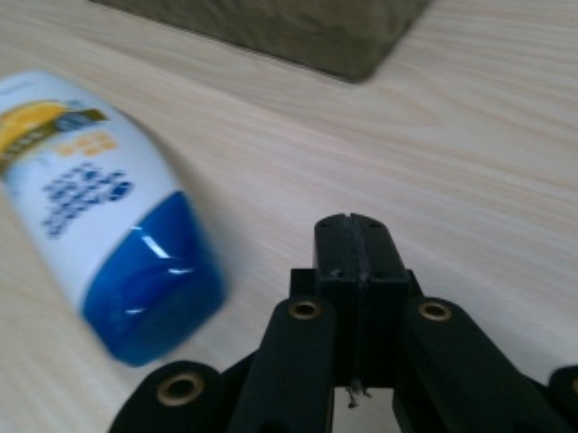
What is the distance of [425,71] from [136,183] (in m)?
0.142

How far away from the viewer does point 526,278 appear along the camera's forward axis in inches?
5.04

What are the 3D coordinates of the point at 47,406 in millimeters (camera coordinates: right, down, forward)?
(-87, 69, 145)

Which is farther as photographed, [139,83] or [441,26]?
[139,83]

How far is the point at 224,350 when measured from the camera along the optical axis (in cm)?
14.0

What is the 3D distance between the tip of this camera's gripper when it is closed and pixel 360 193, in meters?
0.054

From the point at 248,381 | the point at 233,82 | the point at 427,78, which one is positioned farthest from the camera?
the point at 233,82

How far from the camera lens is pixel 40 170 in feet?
0.520

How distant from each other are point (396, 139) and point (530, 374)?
0.336 feet

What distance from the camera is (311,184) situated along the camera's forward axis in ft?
0.554

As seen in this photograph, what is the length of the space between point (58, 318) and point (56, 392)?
0.097 ft

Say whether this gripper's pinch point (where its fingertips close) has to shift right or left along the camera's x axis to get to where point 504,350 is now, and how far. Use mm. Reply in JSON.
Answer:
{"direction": "right", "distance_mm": 53}

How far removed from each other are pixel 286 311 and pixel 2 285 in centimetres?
16.8

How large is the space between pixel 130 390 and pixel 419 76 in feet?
0.598

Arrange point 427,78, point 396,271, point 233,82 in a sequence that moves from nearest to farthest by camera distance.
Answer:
point 396,271 → point 427,78 → point 233,82

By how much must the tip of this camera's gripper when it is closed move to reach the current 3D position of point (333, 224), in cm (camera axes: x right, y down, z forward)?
(-0.3, -0.4, -1.5)

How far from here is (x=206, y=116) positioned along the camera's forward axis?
0.208 m

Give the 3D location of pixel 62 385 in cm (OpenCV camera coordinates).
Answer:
(-8.3, 6.2, 14.8)

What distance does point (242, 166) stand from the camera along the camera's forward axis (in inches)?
7.22

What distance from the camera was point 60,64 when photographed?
0.883 feet

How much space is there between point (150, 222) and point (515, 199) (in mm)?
133

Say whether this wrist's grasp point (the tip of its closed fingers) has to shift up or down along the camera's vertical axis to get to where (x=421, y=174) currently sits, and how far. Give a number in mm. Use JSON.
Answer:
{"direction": "up", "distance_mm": 24}

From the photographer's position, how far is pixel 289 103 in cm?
19.8

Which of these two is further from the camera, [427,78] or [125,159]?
[427,78]

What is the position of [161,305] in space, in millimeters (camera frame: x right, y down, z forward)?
(-41, 29, 129)

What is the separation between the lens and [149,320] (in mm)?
129

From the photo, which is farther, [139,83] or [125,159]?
[139,83]
